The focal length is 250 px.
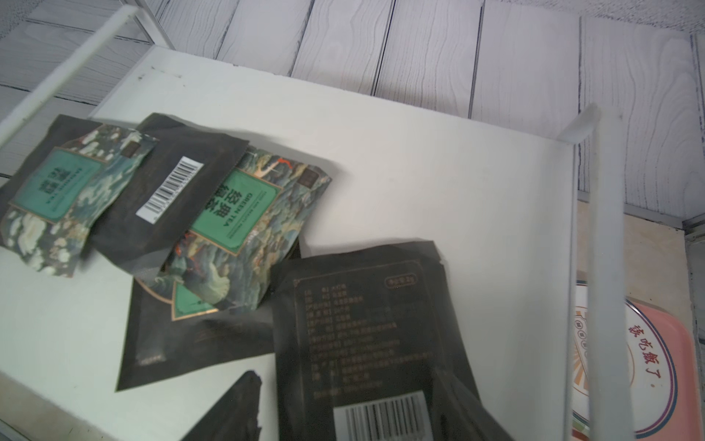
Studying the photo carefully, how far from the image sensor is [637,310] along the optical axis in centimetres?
38.0

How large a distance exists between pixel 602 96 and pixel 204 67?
51.8cm

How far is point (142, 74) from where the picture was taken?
17.6 centimetres

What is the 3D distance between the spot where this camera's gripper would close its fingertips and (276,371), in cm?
2.9

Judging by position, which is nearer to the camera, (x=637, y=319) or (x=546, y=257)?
(x=546, y=257)

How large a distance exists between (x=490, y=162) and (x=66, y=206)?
0.227 m

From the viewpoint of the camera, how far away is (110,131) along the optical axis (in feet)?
0.491

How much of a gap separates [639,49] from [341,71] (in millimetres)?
442

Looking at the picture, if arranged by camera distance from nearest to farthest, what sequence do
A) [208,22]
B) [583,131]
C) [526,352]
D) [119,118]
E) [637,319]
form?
[526,352]
[583,131]
[119,118]
[637,319]
[208,22]

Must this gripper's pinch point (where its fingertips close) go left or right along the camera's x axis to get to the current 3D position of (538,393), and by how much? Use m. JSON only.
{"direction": "right", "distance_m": 0.073}

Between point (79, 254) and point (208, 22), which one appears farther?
point (208, 22)

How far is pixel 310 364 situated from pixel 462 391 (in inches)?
2.11

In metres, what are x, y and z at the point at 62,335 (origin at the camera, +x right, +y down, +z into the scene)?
(-0.133, 0.043, 0.114)

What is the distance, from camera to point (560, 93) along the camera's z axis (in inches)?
14.87

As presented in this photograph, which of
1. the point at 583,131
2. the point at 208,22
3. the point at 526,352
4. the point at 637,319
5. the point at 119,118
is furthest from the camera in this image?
the point at 208,22

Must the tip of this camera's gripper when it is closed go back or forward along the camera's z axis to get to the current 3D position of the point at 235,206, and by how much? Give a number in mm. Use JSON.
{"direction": "forward", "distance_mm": 24}

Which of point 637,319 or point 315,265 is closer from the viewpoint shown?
point 315,265

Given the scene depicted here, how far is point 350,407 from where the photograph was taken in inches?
3.53

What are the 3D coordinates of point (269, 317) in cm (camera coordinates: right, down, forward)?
(-3.4, 3.3, 10.7)

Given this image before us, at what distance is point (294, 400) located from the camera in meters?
0.092

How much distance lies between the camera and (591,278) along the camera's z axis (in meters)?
0.089

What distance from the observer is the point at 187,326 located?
10.7 centimetres

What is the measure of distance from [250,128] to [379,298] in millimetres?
123

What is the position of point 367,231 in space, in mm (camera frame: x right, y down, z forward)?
(10, -2, 123)

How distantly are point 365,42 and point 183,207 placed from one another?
430 mm

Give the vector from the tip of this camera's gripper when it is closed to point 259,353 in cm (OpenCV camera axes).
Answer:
(-3.7, -0.5, 0.7)

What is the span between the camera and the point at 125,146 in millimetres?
144
